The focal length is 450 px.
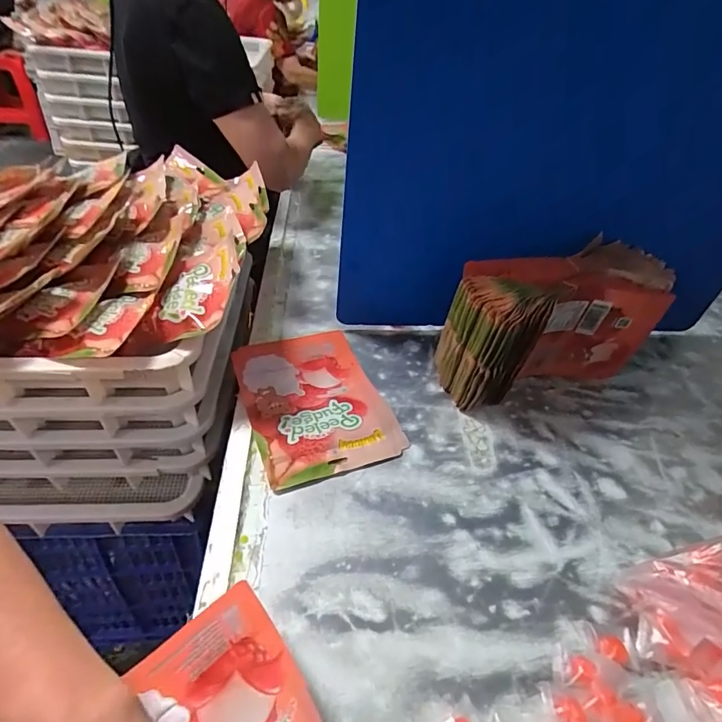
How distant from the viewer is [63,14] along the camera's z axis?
1304mm

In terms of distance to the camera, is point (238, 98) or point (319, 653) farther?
point (238, 98)

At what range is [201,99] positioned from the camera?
828 millimetres

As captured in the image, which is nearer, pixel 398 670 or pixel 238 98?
pixel 398 670

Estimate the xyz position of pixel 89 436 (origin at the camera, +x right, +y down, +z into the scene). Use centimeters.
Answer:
(-33.3, 9.3, 55.6)

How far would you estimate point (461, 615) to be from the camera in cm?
40.2

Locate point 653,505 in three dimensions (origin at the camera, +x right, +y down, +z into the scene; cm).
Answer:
(32.6, 16.0, 50.6)

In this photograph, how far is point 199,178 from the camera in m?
0.787

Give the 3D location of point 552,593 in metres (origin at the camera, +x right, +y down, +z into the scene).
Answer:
(0.178, 0.216, 0.422)

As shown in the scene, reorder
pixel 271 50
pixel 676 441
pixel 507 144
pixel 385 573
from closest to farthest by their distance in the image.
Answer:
1. pixel 385 573
2. pixel 507 144
3. pixel 676 441
4. pixel 271 50

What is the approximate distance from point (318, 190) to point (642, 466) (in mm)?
921

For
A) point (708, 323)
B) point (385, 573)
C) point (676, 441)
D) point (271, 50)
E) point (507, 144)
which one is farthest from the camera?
point (271, 50)

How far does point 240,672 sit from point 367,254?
1.666 ft

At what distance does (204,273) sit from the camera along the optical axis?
1.808ft

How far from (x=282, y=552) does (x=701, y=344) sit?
744 millimetres

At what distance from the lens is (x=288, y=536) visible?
444mm

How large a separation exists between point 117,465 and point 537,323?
558mm

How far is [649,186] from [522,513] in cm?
43.0

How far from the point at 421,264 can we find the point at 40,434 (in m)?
0.545

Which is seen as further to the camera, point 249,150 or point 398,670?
point 249,150

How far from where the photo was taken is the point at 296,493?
481 mm

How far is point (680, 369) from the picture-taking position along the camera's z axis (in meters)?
0.703

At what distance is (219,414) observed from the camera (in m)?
0.655
